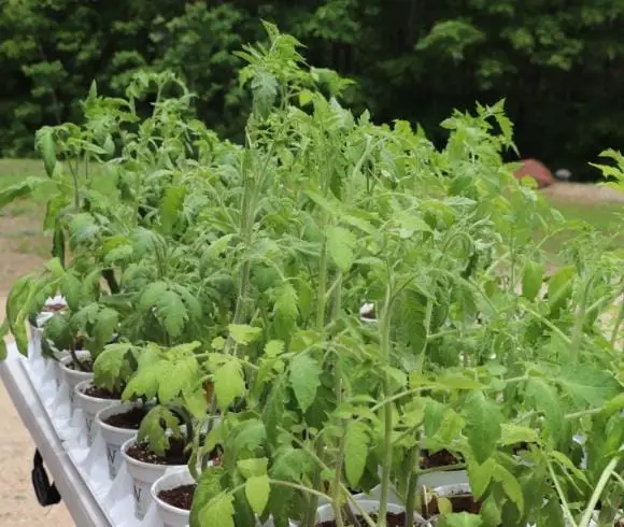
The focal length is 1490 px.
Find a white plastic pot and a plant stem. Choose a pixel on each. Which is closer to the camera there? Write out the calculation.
White plastic pot: pixel (143, 479), depth ≈ 170.0 cm
Plant stem: pixel (580, 321), depth ≈ 147.7 cm
Depths: 147.7 < 170.0
Answer: plant stem
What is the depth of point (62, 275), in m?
1.867
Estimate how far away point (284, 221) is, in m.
1.590
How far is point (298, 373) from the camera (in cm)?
131.7
